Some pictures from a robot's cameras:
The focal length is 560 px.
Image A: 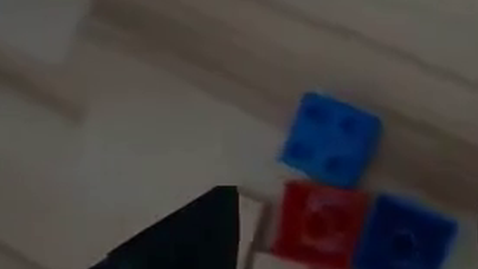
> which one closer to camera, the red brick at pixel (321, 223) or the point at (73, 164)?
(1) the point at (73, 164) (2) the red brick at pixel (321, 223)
2
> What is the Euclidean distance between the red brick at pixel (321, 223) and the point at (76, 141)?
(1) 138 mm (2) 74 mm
1
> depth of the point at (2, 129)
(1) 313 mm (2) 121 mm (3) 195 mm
1
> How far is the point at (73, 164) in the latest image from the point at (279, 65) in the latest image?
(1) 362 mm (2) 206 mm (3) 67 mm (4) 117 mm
4
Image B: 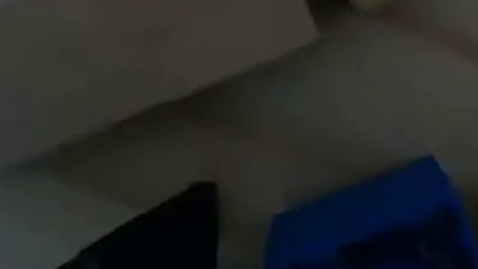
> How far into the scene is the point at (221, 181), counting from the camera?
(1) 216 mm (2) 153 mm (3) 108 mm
3
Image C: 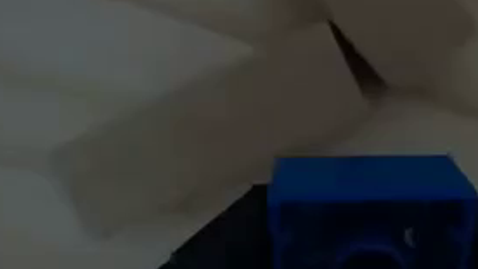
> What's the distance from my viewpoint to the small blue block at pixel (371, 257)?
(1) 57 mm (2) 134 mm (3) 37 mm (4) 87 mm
4
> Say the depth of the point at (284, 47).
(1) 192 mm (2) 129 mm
2
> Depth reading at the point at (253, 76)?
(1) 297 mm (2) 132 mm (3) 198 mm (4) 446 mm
2
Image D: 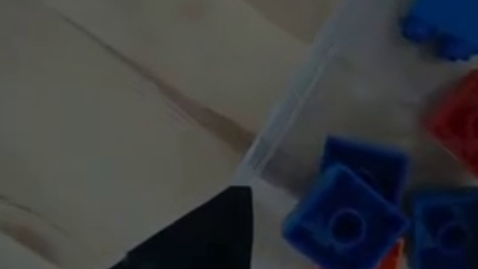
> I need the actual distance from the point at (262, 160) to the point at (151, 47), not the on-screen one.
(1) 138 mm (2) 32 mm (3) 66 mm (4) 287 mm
3
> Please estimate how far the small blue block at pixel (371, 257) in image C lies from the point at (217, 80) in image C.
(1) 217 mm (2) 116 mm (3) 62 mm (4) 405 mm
3
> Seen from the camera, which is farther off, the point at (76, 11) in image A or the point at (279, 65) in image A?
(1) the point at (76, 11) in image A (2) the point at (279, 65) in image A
1
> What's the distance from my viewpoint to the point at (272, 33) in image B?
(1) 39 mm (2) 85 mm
2
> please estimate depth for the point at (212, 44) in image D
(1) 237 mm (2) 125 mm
1
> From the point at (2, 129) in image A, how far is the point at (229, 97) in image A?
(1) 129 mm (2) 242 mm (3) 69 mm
1
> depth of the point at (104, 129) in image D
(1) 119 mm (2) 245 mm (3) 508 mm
2
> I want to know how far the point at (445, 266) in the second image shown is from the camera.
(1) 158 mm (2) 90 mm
2
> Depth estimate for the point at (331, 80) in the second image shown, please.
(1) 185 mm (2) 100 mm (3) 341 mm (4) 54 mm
2
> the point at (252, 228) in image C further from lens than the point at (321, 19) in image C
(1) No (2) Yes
1
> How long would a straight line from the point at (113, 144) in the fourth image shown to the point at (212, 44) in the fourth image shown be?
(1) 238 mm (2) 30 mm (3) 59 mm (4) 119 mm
3
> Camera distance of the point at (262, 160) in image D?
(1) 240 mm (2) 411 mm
1
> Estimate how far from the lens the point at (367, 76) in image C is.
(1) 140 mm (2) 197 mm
1
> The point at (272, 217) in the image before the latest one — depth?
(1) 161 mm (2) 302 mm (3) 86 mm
3
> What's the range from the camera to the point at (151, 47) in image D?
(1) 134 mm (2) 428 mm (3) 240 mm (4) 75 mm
3
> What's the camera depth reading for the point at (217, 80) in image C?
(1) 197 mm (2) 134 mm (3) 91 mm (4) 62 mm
2
